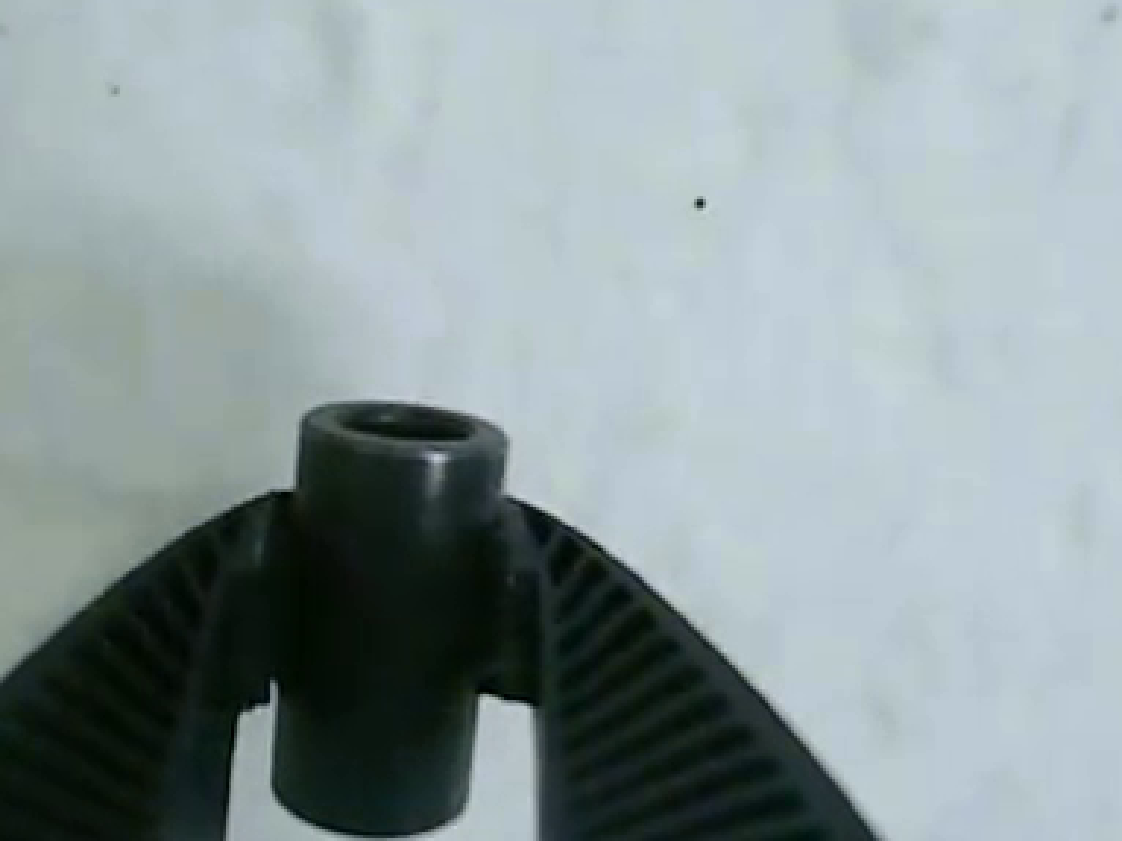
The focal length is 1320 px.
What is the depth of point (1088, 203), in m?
0.159
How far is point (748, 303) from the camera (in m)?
0.156
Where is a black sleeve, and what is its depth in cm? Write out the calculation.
Location: (396, 619)
Edge pixels: (374, 837), (413, 405)
Size in pixels = sqrt((413 - 374)**2 + (837 - 405)**2) = 434 px
Real size ~ 4.1 cm
Depth = focal length * real size / size in pixels = 1320 * 4.1 / 434 = 12.5 cm
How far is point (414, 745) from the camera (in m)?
0.122
